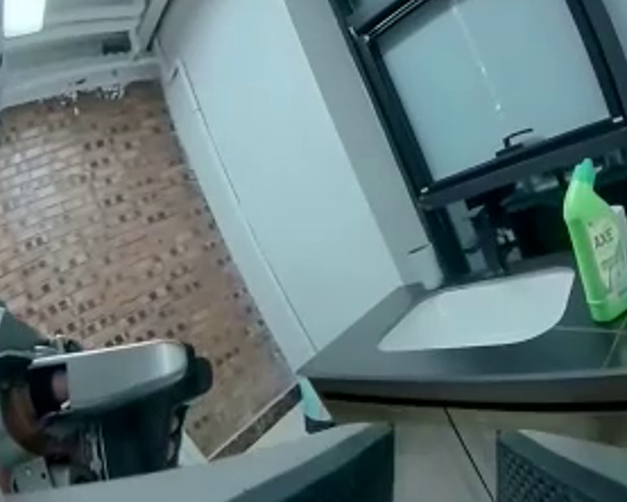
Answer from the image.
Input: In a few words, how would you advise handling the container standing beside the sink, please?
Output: Keep it upright and grip its body gently
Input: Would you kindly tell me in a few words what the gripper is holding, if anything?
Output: Nothing, as far as can be seen
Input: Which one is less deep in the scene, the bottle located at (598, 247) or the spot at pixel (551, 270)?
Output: The bottle located at (598, 247), it seems.
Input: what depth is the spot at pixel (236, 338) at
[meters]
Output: Close to 2.29 meters.
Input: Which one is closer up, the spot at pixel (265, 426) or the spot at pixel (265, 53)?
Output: The spot at pixel (265, 53) is nearer.
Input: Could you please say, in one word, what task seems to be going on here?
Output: Cleaning
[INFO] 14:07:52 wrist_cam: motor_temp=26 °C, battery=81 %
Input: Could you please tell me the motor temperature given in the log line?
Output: The log line gives a motor temperature of 26 °C.
